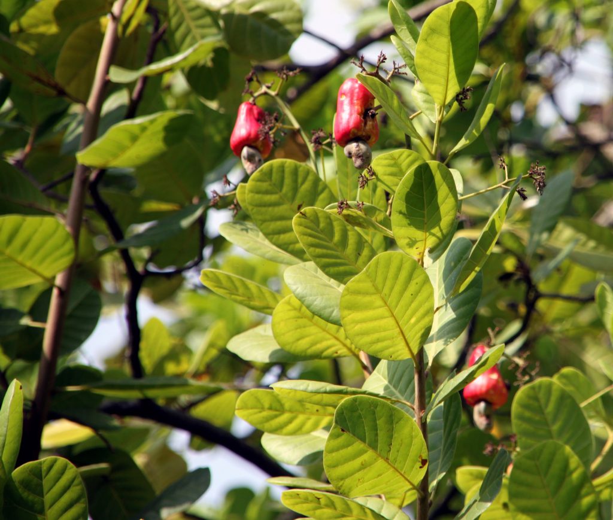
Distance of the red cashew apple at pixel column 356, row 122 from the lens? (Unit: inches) The z-distance from the camera to the red cashew apple at pixel column 356, row 122 is 41.8 inches.
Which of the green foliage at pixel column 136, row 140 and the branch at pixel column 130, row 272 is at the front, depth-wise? Out of the green foliage at pixel column 136, row 140 and the branch at pixel column 130, row 272, closest to the camera is the green foliage.
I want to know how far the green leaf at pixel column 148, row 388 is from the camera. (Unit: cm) Seen from the camera, the green leaf at pixel column 148, row 388 lies at a depth of 130.3 centimeters.
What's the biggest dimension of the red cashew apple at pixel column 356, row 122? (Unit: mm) Based on the photo, the length of the red cashew apple at pixel column 356, row 122 is estimated at 87 millimeters.
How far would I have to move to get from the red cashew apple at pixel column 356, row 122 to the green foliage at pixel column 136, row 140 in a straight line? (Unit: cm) A string stretched from the red cashew apple at pixel column 356, row 122 to the green foliage at pixel column 136, row 140 would measure 31.7 centimeters.
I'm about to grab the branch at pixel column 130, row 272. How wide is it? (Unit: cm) In reality, the branch at pixel column 130, row 272 is 1.7 centimeters wide.
